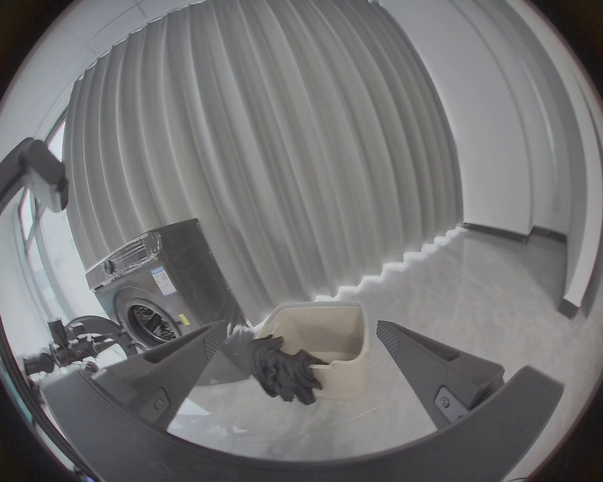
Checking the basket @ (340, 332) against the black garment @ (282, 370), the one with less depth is the black garment.
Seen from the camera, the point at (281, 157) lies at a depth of 85.5 centimetres.
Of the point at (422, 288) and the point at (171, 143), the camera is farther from the point at (422, 288).
